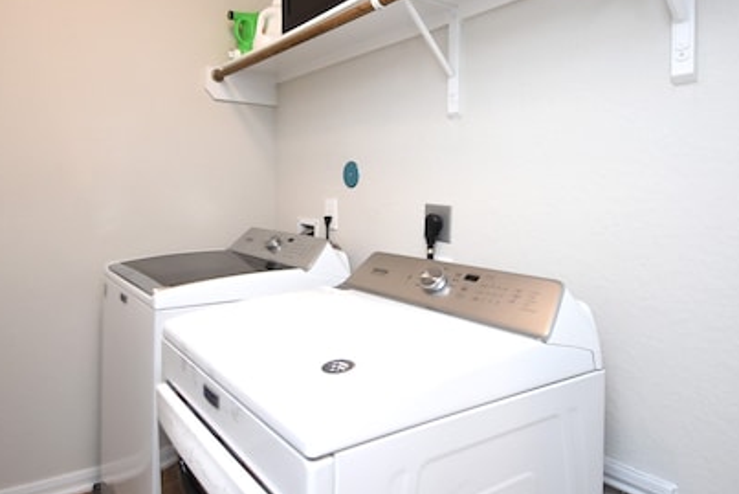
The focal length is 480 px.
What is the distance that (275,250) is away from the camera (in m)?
1.85

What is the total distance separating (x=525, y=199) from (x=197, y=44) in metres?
1.70

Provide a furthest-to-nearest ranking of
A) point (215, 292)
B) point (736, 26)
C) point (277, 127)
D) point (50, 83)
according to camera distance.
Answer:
point (277, 127) → point (50, 83) → point (215, 292) → point (736, 26)

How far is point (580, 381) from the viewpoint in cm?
103

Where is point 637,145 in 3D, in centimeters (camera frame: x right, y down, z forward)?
(58, -23, 110)

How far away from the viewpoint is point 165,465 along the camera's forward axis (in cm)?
123

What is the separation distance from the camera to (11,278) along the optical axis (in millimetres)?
1823

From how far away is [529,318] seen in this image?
101 centimetres

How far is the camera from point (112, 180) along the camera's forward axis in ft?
6.53

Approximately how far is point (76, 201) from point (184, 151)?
0.51m

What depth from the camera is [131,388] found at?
152 centimetres

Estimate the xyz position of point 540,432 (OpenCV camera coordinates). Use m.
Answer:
(0.30, 0.33, 0.95)

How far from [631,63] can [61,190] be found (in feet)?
6.69

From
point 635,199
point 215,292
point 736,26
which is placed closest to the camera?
point 736,26

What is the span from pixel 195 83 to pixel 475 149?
144 cm

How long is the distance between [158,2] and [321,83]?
33.3 inches

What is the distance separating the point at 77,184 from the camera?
1.91 m

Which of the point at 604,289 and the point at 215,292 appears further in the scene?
the point at 215,292

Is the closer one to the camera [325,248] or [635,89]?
[635,89]

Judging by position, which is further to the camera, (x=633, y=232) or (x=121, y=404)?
(x=121, y=404)

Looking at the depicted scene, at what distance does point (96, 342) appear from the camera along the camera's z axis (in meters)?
2.03

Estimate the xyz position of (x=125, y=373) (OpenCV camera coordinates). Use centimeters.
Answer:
(-81, 41, 157)

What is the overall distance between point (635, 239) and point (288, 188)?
161 centimetres
